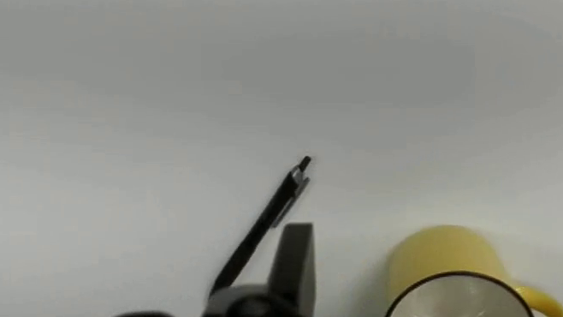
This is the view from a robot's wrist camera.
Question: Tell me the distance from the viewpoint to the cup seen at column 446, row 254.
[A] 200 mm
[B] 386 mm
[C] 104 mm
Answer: [B] 386 mm

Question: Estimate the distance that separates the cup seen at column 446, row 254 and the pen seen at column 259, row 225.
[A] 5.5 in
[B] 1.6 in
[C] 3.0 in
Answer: [A] 5.5 in

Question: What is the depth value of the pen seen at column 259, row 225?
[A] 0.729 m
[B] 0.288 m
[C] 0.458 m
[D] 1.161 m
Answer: [C] 0.458 m

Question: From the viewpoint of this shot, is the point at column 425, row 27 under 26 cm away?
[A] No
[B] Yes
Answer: [A] No

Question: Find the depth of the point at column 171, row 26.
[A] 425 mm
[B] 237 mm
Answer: [A] 425 mm

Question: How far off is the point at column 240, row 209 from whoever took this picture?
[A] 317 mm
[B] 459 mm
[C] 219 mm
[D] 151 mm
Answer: [B] 459 mm

